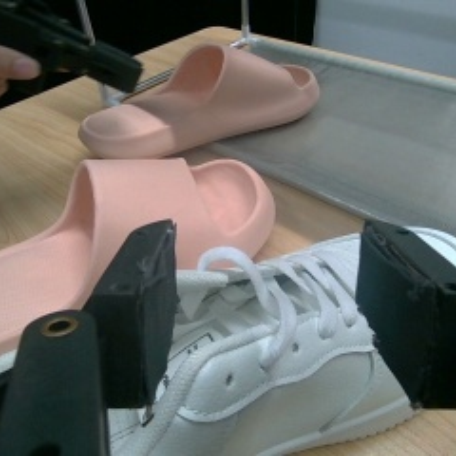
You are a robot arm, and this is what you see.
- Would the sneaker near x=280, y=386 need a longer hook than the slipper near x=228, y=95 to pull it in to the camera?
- no
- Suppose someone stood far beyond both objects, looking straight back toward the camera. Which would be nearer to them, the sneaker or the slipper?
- the slipper
